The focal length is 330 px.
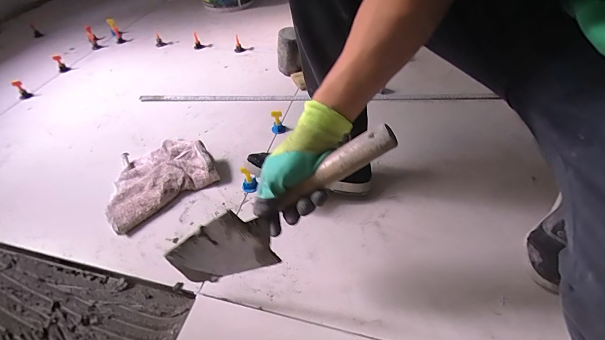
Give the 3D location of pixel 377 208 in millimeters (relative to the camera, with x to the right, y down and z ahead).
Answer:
(141, 73, 619)

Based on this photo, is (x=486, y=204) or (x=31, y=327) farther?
(x=486, y=204)

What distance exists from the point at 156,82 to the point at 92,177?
1.218ft

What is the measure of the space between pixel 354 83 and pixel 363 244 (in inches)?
11.96

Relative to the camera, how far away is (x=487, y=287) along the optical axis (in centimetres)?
50.3

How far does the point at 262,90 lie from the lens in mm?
918

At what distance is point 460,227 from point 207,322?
45.3 centimetres

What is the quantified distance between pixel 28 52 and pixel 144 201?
34.23 inches

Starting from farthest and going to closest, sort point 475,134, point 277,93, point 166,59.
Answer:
point 166,59, point 277,93, point 475,134

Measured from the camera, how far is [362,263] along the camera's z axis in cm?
54.6

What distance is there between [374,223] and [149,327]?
15.77 inches

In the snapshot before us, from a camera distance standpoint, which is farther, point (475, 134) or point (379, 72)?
point (475, 134)

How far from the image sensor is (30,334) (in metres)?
0.50

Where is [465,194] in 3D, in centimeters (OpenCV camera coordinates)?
(31.6, 4.7, 64.1)

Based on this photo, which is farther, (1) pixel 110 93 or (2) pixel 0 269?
(1) pixel 110 93

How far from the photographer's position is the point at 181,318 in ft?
1.65

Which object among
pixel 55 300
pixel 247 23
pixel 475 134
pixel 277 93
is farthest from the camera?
pixel 247 23

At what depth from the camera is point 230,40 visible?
1165 mm

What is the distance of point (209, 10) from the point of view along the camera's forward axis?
1348mm

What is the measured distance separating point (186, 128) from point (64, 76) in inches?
19.89

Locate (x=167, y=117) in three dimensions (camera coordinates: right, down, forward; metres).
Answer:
(-0.348, -0.135, 0.849)

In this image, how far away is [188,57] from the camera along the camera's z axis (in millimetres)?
1097

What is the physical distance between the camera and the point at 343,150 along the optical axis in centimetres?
37.4
